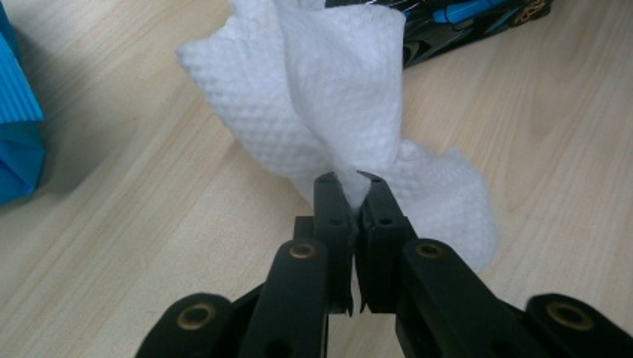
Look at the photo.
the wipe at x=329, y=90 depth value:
9.6 cm
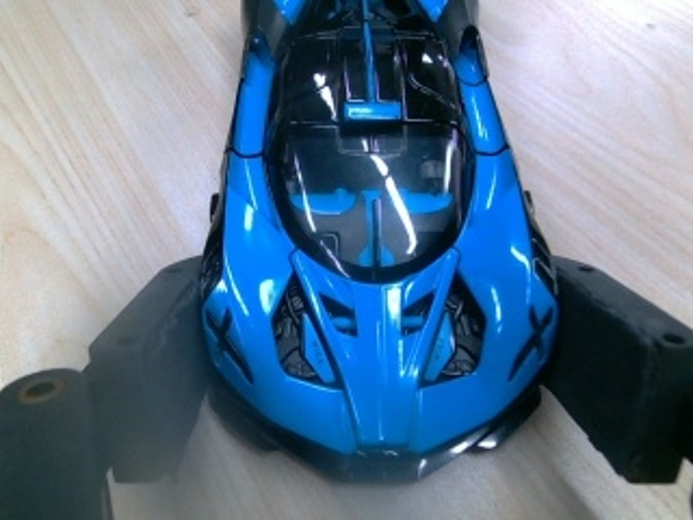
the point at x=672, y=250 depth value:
12.0 cm
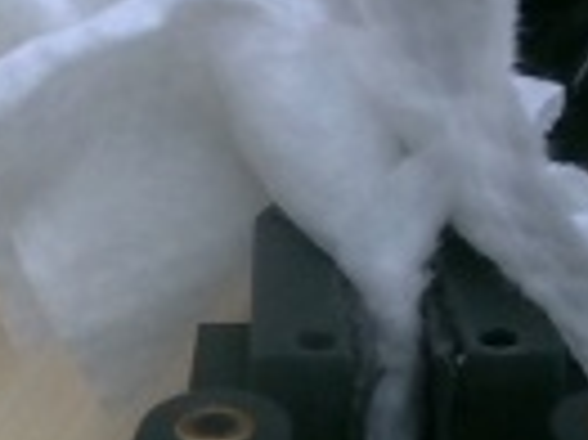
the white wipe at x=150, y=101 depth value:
9.8 cm
